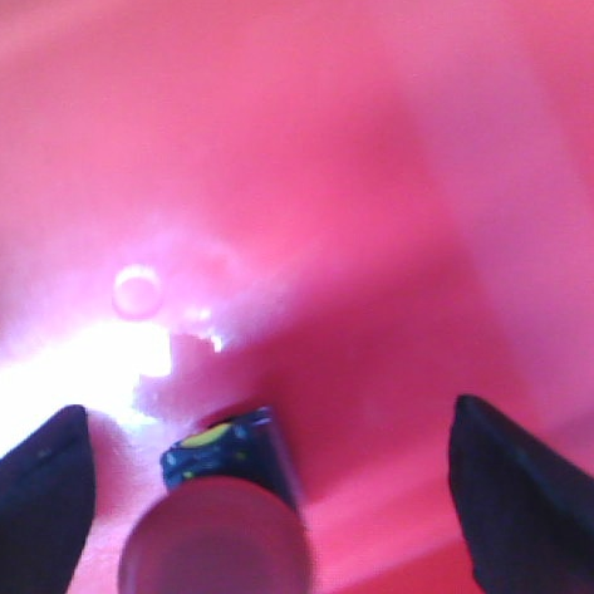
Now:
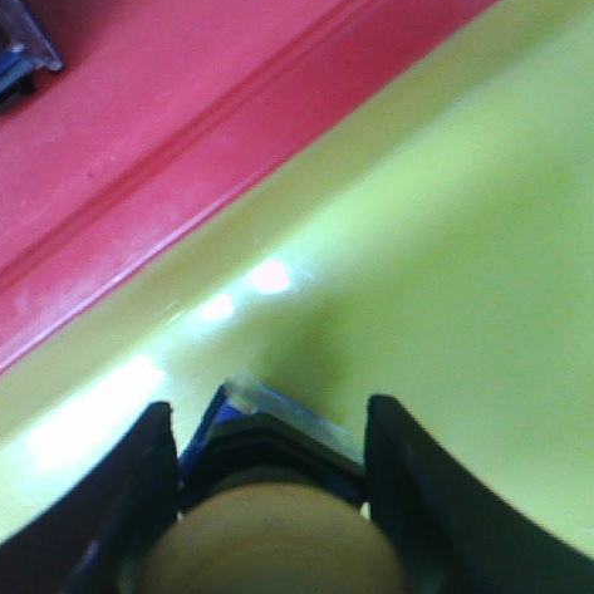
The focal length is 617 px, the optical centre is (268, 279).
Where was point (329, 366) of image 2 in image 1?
out of view
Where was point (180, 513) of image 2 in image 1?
on the gripper
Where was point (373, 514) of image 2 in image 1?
on the gripper
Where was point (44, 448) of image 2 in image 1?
out of view
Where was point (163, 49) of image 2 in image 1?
[382, 497]
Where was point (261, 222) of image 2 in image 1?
out of view
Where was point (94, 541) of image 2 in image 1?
on the gripper
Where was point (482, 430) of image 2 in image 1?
out of view
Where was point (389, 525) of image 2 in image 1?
on the gripper
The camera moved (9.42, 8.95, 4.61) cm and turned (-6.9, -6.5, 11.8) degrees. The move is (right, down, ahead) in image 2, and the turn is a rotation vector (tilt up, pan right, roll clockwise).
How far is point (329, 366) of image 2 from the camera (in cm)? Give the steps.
In image 1: out of view, so can't triangulate
Depth: about 15.6 cm
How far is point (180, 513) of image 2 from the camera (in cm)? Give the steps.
In image 1: it moves with the camera, so can't triangulate
Depth: about 10.7 cm
